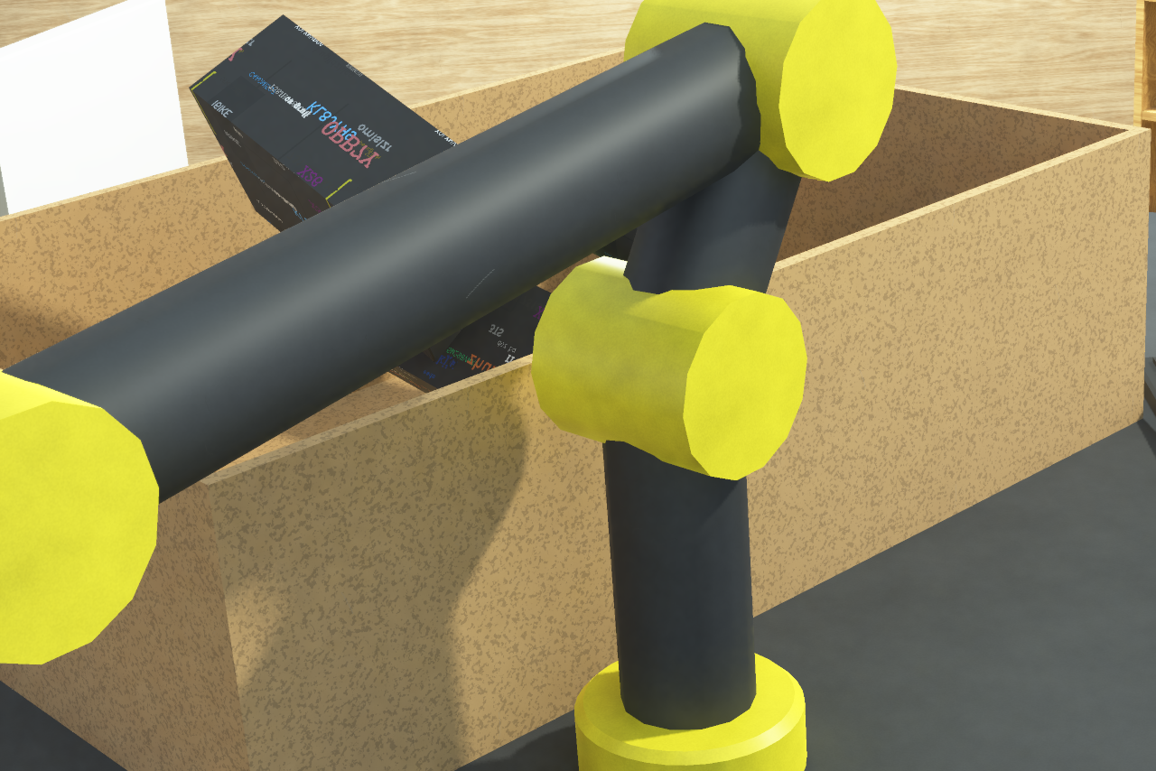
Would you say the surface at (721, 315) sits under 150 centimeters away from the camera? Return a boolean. true
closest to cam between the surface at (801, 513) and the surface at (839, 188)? the surface at (801, 513)
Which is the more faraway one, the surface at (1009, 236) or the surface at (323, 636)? the surface at (1009, 236)
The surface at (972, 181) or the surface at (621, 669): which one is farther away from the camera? the surface at (972, 181)
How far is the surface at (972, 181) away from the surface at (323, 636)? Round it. 56 centimeters
